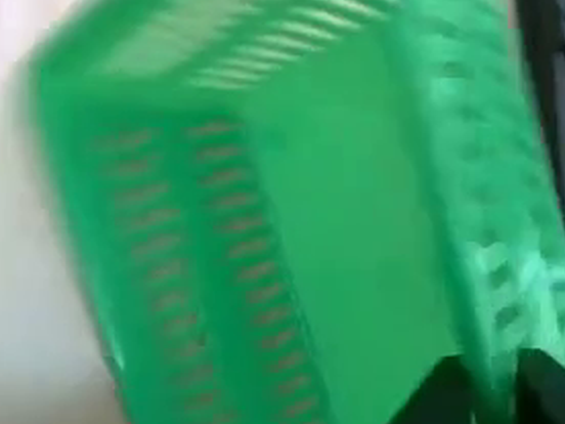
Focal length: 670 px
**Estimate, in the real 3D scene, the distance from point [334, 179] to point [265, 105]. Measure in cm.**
2.5 cm.

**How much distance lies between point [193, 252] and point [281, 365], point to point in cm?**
3.6 cm.

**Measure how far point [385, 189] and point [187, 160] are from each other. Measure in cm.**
4.8 cm.

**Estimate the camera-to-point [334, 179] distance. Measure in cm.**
16.3 cm.

